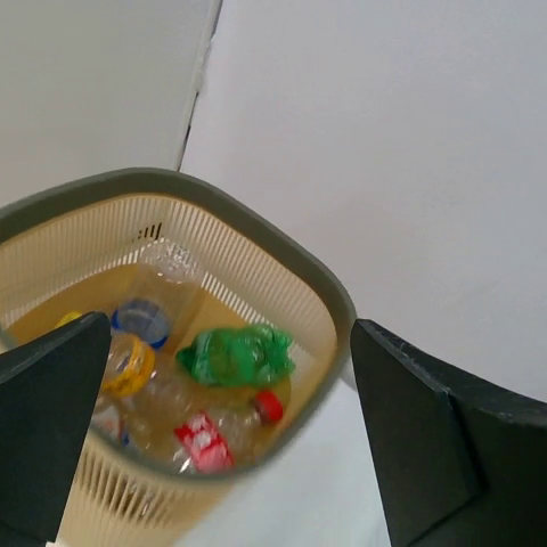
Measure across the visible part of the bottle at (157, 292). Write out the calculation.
True span ≈ 6.6 cm
Edges: (132, 281), (188, 306)
Span in pixels = √((188 - 132)² + (306 - 281)²) = 61 px
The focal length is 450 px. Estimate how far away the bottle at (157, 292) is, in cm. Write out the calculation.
Distance = focal length × true span / span in pixels = 450 × 6.6 / 61 = 48.7 cm
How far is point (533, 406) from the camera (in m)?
0.077
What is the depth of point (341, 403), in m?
0.685
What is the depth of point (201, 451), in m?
0.355
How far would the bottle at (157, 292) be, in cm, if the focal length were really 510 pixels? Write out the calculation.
Distance = focal length × true span / span in pixels = 510 × 6.6 / 61 = 55.2 cm
